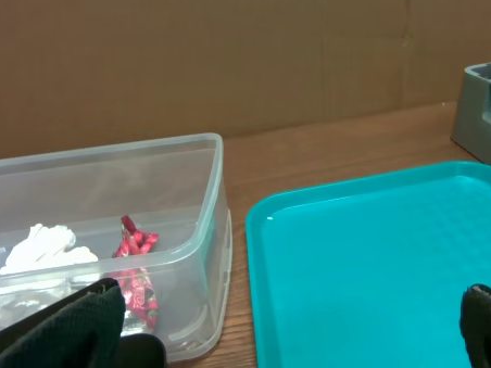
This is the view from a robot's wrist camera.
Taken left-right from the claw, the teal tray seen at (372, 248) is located 7.6 centimetres to the right.
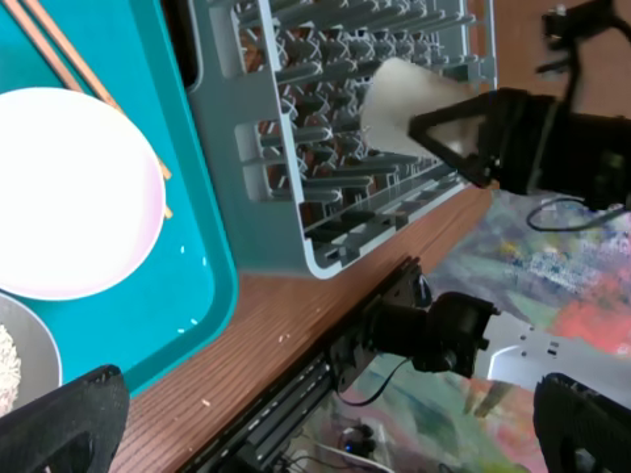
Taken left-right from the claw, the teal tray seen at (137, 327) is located 15.1 centimetres to the left.
